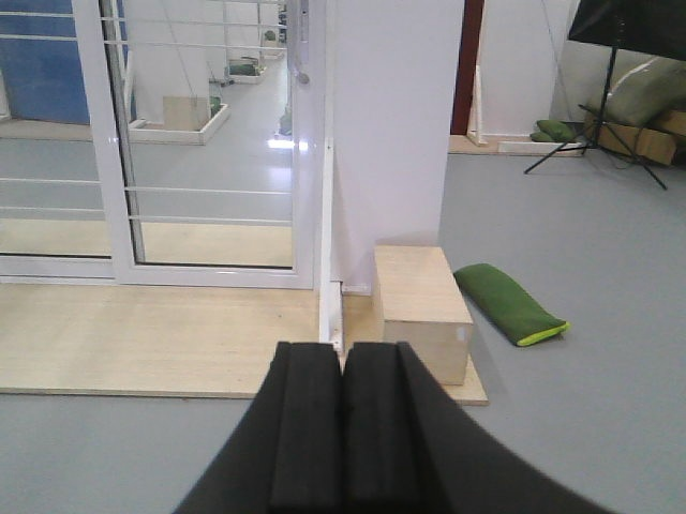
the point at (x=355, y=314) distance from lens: 6.0 feet
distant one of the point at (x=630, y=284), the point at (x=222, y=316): the point at (x=630, y=284)
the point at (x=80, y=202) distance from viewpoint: 5.2 feet
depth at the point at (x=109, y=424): 4.5 feet
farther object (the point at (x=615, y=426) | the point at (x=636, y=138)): the point at (x=636, y=138)
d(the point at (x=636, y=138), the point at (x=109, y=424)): 12.4 feet
